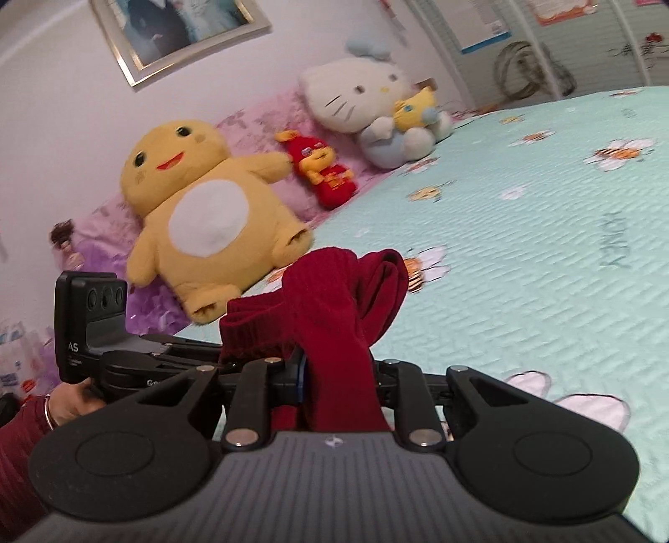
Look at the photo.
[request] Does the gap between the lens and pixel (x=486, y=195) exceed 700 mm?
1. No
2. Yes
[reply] 1.
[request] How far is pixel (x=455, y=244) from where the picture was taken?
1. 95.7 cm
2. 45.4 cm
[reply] 2.
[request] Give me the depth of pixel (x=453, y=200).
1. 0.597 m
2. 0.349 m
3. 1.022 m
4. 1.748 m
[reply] 1.
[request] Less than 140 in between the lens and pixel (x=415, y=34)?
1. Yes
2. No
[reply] 1.
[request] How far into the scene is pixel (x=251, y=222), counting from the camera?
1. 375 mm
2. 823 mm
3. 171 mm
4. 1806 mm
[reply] 2.
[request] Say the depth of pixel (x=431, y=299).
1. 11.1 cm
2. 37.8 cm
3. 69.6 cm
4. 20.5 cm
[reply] 2.
